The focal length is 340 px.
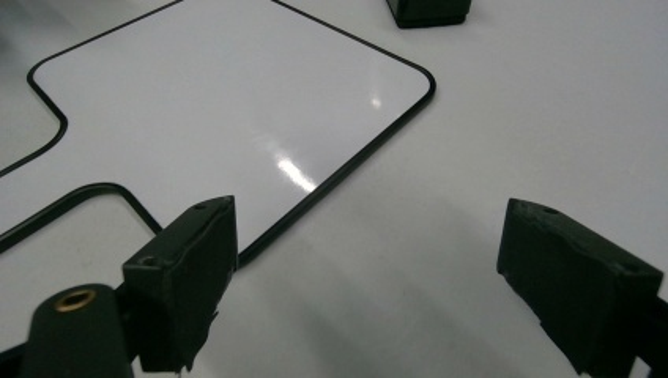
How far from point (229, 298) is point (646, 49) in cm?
27.3

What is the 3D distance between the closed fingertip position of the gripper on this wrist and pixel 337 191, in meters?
0.041

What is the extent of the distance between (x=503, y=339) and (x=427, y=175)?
0.236 ft

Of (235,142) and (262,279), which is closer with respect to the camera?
(262,279)

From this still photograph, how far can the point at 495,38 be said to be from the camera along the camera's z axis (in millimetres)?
220

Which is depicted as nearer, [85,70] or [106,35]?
[85,70]

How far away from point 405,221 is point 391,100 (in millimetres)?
74

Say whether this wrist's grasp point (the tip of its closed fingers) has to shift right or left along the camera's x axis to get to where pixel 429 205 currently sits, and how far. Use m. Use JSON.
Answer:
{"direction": "right", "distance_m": 0.032}

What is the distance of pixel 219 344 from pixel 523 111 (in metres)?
0.180

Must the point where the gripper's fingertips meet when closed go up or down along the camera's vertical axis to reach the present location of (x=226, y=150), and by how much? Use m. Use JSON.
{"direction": "up", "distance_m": 0.025}

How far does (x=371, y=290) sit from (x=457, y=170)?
70mm

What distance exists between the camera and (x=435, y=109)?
18.2cm

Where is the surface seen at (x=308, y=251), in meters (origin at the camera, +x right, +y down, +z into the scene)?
(-0.010, 0.025, 0.137)

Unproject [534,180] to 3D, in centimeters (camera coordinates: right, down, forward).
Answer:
(9.1, -0.4, 15.3)

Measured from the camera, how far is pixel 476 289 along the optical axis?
125 mm

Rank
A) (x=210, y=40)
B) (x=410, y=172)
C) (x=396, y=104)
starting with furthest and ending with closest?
(x=210, y=40), (x=396, y=104), (x=410, y=172)

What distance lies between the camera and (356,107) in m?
0.181

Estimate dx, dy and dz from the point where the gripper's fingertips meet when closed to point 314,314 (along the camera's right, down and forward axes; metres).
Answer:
(-0.016, 0.039, 0.010)

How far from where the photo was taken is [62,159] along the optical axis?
0.554 feet

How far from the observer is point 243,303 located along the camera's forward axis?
12.6 cm

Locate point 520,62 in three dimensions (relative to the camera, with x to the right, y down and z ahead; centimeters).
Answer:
(11.3, -7.6, 20.5)

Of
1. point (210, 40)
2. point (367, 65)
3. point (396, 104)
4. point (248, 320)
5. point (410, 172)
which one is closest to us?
point (248, 320)

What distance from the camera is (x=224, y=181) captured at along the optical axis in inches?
6.16

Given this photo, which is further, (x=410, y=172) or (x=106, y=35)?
(x=106, y=35)

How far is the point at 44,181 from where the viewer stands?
16.1 centimetres

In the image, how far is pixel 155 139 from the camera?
6.86 inches

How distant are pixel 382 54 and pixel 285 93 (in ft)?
0.215
